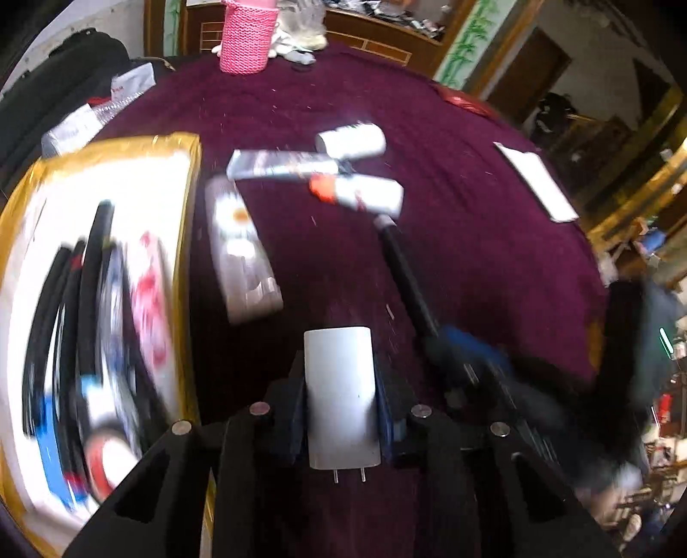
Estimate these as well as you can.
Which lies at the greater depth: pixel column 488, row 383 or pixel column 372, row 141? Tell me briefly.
Probably pixel column 372, row 141.
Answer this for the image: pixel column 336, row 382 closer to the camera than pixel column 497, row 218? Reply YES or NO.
YES
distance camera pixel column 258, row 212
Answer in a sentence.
That's 18.8 centimetres.
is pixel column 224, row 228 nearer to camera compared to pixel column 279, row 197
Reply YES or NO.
YES
